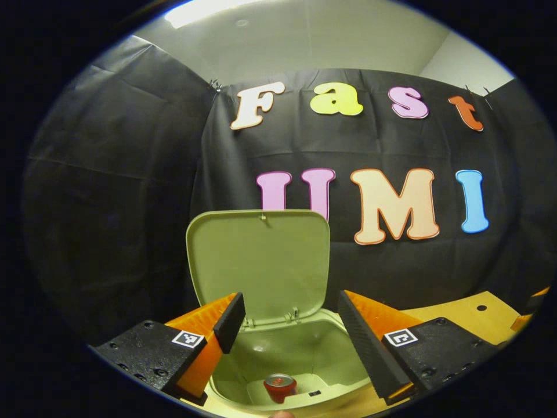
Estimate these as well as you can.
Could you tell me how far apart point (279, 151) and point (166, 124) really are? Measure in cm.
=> My estimate is 48.8 cm.
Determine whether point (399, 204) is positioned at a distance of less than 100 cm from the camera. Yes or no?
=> Yes.
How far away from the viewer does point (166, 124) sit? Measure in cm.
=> 55.2 cm or so.
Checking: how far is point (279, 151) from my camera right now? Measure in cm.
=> About 68.4 cm.
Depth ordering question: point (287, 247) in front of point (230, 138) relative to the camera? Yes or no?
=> Yes.
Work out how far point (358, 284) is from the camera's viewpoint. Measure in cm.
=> 57.2 cm, roughly.
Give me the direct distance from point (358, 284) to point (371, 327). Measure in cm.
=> They're about 60.1 cm apart.
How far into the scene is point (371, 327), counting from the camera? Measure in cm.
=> Approximately 7.3 cm.
